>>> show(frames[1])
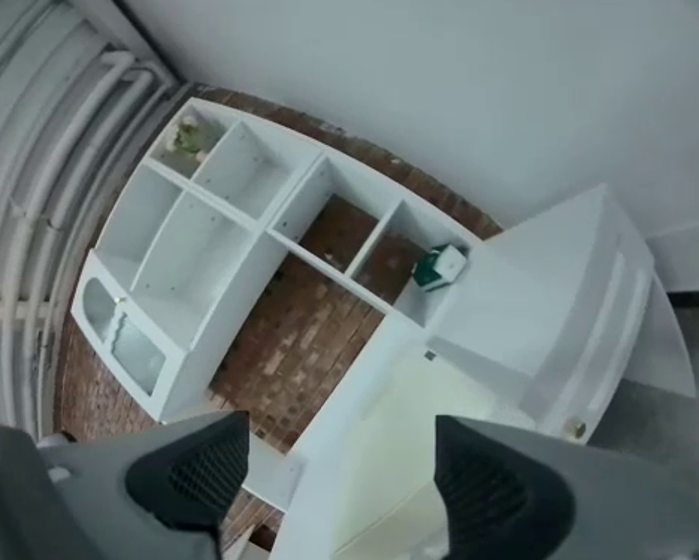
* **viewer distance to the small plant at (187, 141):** 67.1 centimeters
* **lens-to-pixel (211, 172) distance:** 67.5 centimeters
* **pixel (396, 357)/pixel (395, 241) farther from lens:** Pixel (395, 241)
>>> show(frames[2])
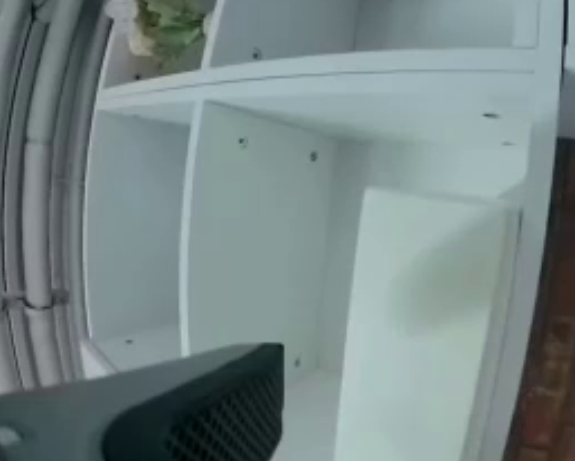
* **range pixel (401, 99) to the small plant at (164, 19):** 44.3 centimeters
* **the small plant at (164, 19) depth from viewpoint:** 49.0 centimeters
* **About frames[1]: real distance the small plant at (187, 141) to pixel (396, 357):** 111.2 centimeters
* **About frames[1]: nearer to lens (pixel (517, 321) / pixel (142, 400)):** Pixel (517, 321)
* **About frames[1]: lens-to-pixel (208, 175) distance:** 66.9 centimeters
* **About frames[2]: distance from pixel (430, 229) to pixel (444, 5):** 47.0 centimeters
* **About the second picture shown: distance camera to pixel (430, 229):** 12.2 centimeters
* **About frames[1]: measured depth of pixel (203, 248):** 84.2 centimeters
